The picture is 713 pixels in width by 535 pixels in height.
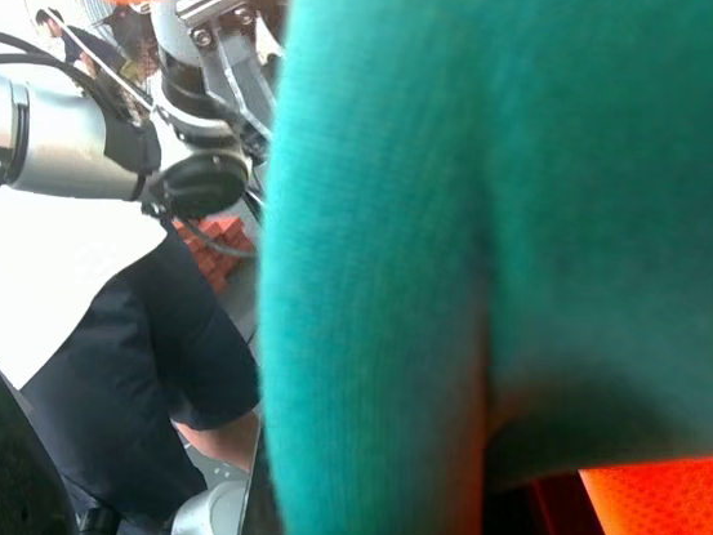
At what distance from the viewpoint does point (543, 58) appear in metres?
0.050

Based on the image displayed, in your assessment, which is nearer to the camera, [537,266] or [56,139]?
[537,266]

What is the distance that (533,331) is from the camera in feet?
0.189

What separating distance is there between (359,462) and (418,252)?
0.024 meters

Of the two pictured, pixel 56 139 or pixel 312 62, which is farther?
pixel 56 139

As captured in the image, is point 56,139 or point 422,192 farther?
point 56,139

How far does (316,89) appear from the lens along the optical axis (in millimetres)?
52

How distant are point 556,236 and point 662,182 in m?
0.011

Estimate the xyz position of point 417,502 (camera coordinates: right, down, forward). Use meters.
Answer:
(0.007, 0.026, 0.057)

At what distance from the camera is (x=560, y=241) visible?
5.4 cm

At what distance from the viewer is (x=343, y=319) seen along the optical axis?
2.07 inches

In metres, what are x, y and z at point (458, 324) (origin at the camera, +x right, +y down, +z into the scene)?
(0.011, 0.006, 0.054)

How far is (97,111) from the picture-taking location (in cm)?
30.8

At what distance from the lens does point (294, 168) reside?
0.176ft

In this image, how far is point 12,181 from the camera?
289 mm

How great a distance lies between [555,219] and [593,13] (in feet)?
0.067

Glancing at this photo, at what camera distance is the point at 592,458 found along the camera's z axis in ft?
0.213

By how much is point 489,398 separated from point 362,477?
0.018m

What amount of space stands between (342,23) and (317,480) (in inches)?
1.91

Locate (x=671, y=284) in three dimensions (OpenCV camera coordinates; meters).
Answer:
(0.033, 0.002, 0.053)

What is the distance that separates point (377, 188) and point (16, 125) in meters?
0.302
